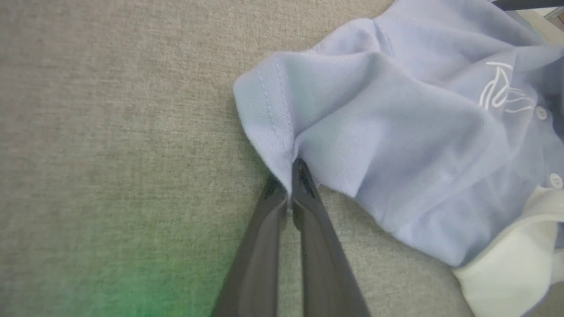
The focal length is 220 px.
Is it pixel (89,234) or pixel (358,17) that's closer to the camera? Pixel (89,234)
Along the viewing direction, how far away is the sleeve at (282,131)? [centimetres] 10cm
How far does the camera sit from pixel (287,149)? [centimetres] 10cm
